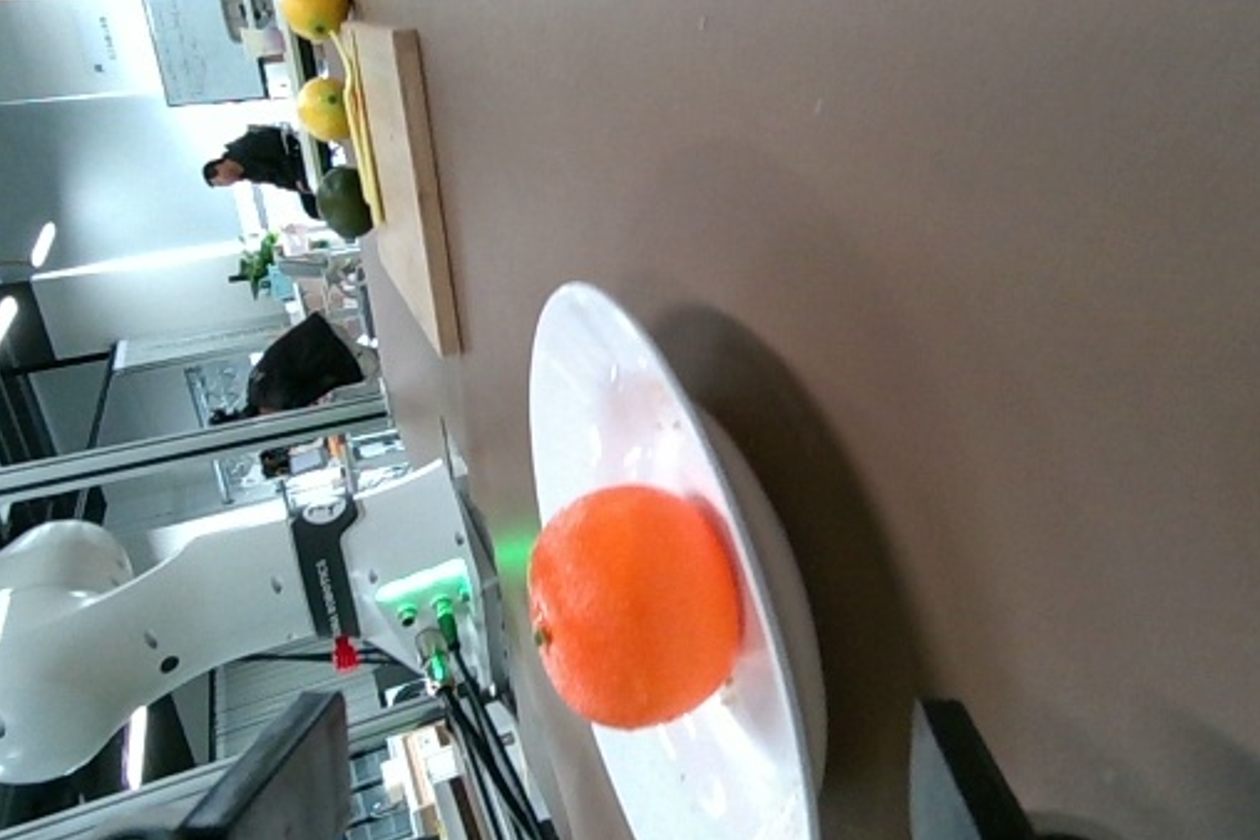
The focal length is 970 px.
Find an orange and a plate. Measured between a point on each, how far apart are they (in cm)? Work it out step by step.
Orange: pixel (632, 567), depth ≈ 28.1 cm
Plate: pixel (714, 789), depth ≈ 32.5 cm
Offset across the image ≈ 8.8 cm
Depth offset = 32.5 − 28.1 = 4.4 cm
Straight-line distance = √(offset across the image² + depth offset²) = √(8.8² + 4.4²) = 9.8 cm
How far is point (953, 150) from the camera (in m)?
0.177
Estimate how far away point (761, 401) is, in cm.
27.2
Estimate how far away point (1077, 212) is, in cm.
15.3
